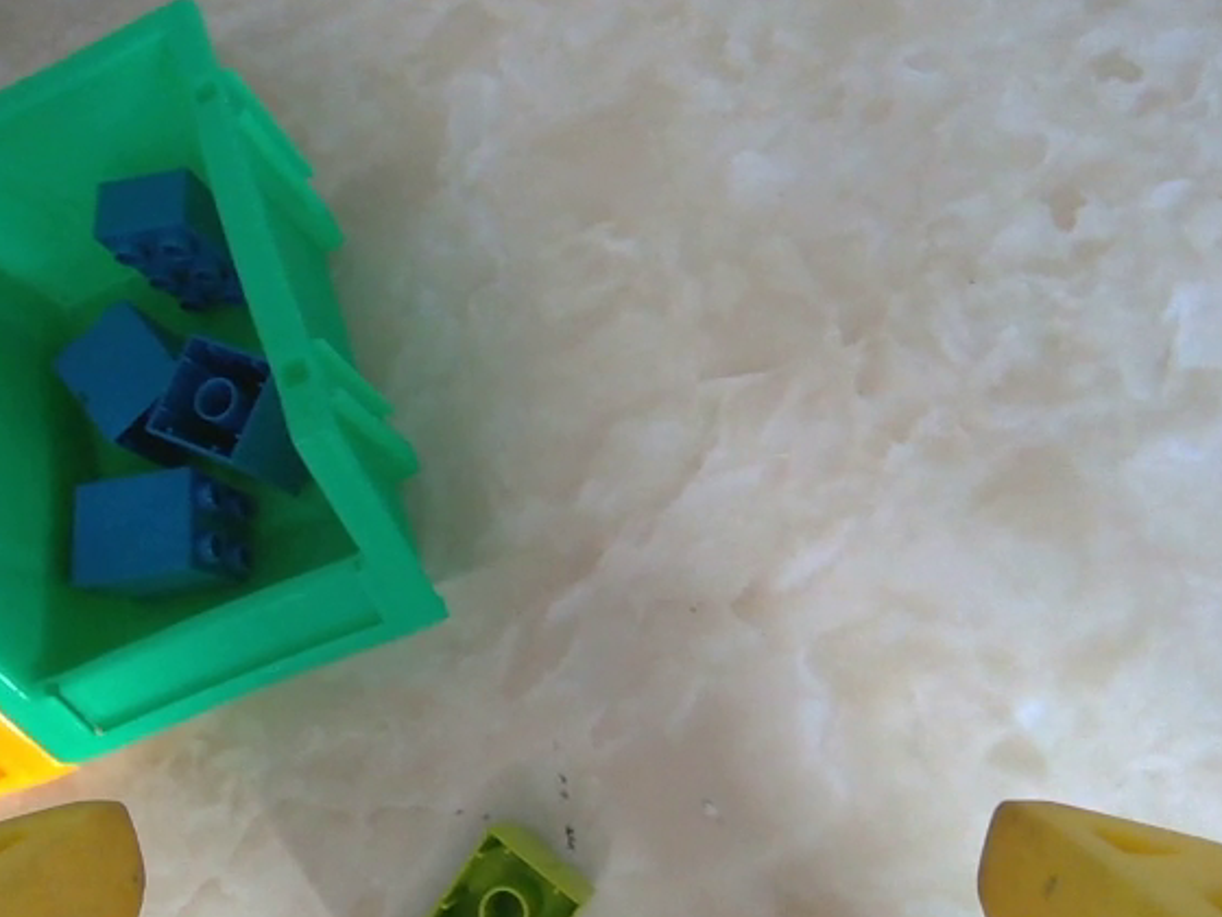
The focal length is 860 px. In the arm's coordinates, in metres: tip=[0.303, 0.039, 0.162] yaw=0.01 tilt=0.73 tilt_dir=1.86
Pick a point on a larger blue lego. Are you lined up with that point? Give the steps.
Larger blue lego: at (116, 370)
Where the gripper would land, going straight down: (691, 778)
Error right in the image ≈ -0.169 m
Error up in the image ≈ 0.123 m
Image right, in the arm's axes = (cos(yaw), sin(yaw)) = (cos(0.01), sin(0.01)) = (1.000, 0.010)
Image up, in the arm's axes = (-sin(yaw), cos(yaw)) = (-0.010, 1.000)
Move = error right × image right + error up × image up = -0.169 × (1.000, 0.010) + 0.123 × (-0.010, 1.000) = (-0.170, 0.121) m
Target = tip + move = (0.303, 0.039) + (-0.170, 0.121) = (0.133, 0.160) m
Length of the move = √((-0.170)² + 0.121²) = 0.209 m
Lined up (within 0.02 m)? 0.209 ≥ 0.02, so no
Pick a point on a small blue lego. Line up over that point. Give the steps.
Small blue lego: at (156, 533)
Where the gripper would land, going straight down: (691, 778)
Error right in the image ≈ -0.148 m
Error up in the image ≈ 0.069 m
Image right, in the arm's axes = (cos(yaw), sin(yaw)) = (cos(0.01), sin(0.01)) = (1.000, 0.010)
Image up, in the arm's axes = (-sin(yaw), cos(yaw)) = (-0.010, 1.000)
Move = error right × image right + error up × image up = -0.148 × (1.000, 0.010) + 0.069 × (-0.010, 1.000) = (-0.149, 0.068) m
Target = tip + move = (0.303, 0.039) + (-0.149, 0.068) = (0.154, 0.107) m
Length of the move = √((-0.149)² + 0.068²) = 0.164 m
Lined up to begin with (within 0.02 m)? 0.164 ≥ 0.02, so no
